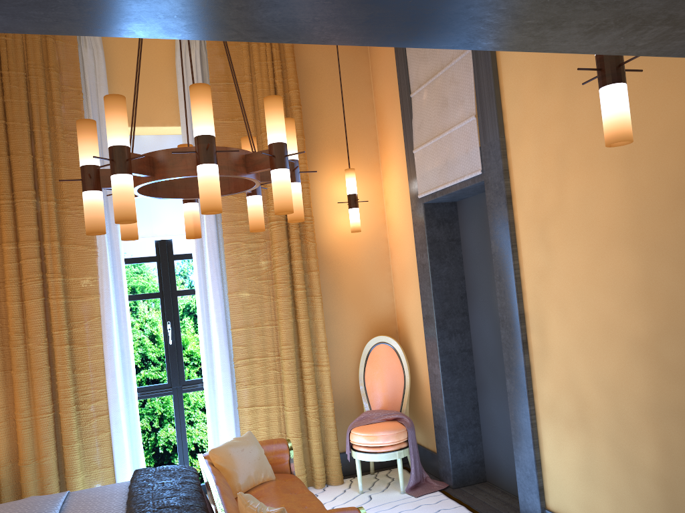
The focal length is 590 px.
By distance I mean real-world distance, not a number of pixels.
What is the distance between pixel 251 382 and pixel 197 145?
2.65 metres

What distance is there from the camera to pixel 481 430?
454 centimetres

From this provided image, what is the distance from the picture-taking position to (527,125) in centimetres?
330

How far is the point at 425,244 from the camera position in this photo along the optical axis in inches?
177

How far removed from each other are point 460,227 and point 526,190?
1.22 meters

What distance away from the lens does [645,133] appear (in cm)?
255

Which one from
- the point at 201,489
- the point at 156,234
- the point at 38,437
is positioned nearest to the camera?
the point at 201,489

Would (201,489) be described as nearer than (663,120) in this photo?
No

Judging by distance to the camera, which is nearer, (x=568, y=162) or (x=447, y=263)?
(x=568, y=162)

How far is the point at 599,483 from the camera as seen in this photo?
300 cm

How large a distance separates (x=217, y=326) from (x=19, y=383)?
1398 mm

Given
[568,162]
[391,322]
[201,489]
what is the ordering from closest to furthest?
[568,162] < [201,489] < [391,322]

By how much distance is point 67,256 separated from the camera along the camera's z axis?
4295 millimetres

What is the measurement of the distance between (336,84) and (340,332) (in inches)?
85.3

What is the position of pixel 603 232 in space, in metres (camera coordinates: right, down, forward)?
(1.24, -0.17, 2.83)

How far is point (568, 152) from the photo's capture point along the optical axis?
9.86 feet

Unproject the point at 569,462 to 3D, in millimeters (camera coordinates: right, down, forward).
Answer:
(1228, 1048, 3206)

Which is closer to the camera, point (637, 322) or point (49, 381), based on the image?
point (637, 322)

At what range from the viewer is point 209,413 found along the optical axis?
181 inches

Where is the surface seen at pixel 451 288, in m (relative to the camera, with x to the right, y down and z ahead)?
(0.83, 0.15, 4.53)

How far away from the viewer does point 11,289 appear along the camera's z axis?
4109 millimetres

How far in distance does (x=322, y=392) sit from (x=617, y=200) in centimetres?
286

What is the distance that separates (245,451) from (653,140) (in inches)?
112
